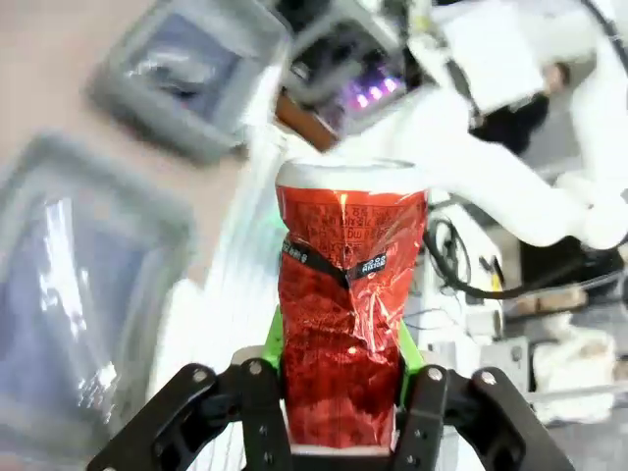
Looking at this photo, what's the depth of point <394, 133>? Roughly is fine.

55 cm

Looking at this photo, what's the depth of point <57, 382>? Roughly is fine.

29 cm

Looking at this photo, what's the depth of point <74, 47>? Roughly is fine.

37 cm

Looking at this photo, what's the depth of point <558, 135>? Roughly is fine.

232 cm

